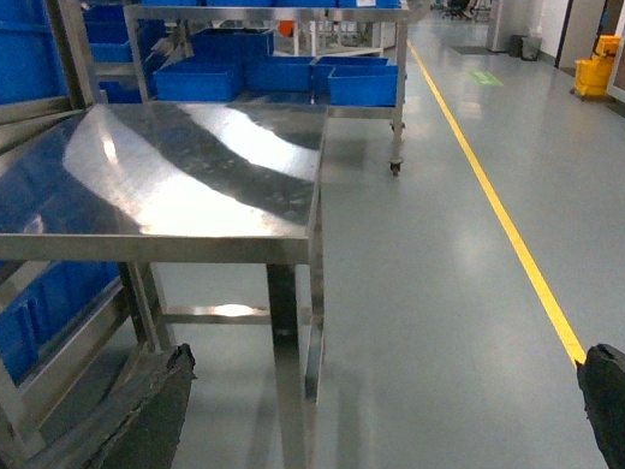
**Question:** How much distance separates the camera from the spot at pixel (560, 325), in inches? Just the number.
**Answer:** 62.7

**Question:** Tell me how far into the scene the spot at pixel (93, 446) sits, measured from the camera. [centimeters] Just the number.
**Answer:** 7.0

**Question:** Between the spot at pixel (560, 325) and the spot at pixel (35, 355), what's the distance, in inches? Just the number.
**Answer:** 60.7

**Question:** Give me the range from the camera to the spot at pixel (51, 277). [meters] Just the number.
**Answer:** 1.159

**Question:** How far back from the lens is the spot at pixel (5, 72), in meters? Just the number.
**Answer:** 0.983

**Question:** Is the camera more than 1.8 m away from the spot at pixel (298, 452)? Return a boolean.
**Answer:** false

